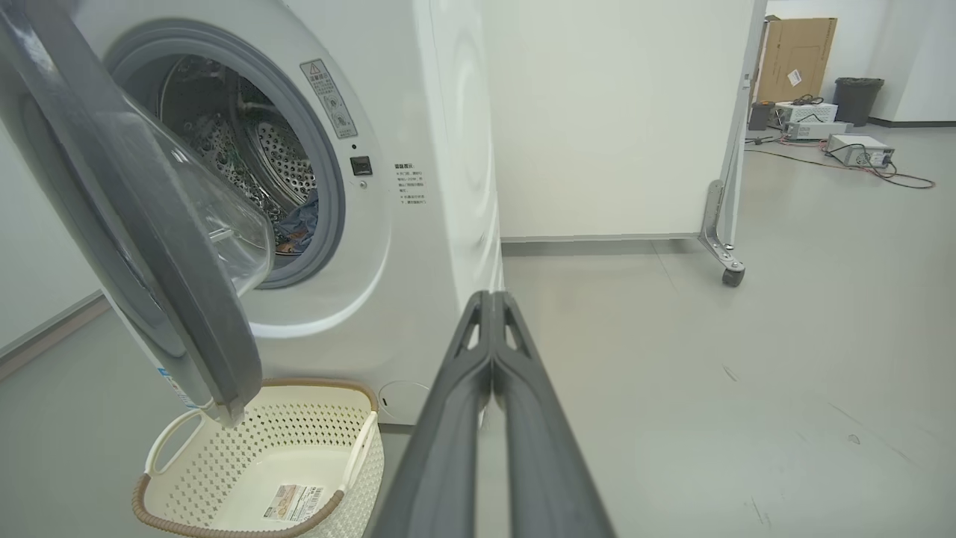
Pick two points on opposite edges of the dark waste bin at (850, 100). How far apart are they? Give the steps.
Actual size ≈ 22.5 cm
Endpoints: (833, 100), (873, 102)
Apparent size = sqrt((873 - 833)^2 + (102 - 100)^2) = 40 px
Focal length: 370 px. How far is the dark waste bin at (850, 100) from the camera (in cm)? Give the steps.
Depth = focal length * actual size / apparent size = 370 * 22.5 / 40 = 208.1 cm
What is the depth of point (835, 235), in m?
1.077
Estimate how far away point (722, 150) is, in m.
0.914
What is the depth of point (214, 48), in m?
0.360
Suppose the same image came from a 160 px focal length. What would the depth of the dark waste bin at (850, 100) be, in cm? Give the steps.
Depth = focal length * actual size / apparent size = 160 * 22.5 / 40 = 90.0 cm
